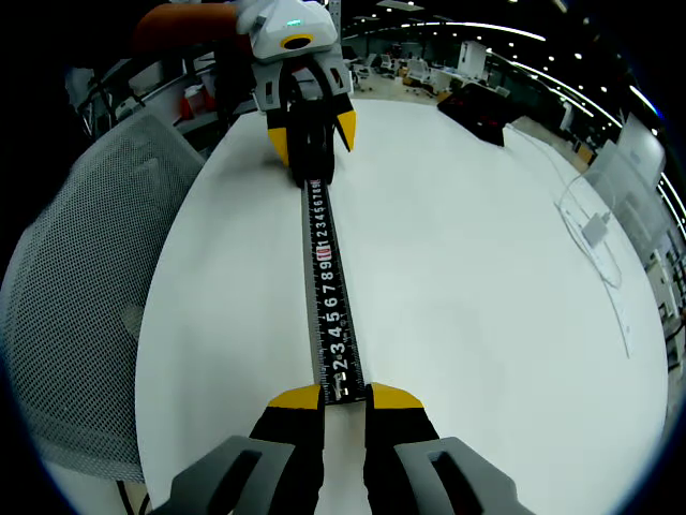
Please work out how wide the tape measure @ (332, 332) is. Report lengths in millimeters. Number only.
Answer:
28
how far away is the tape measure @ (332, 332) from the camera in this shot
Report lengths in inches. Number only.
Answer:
5.3
